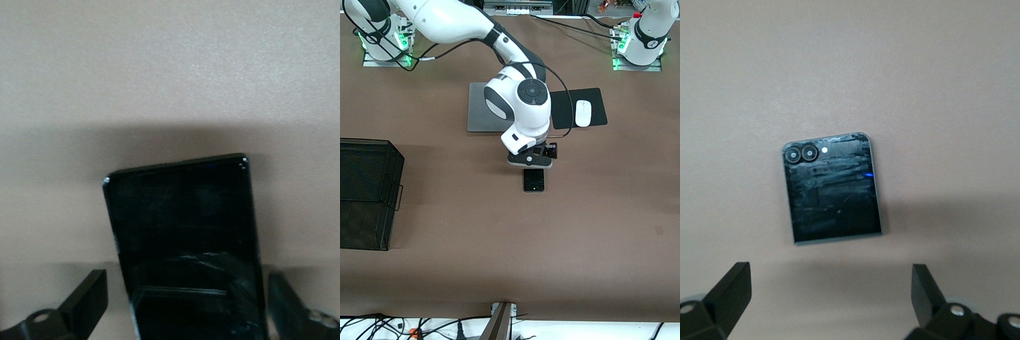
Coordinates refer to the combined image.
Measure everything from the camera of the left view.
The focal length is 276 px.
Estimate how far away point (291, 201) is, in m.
0.141
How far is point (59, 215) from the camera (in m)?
0.145
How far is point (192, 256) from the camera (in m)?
0.134
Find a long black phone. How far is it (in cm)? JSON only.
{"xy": [185, 241], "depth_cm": 13.3}
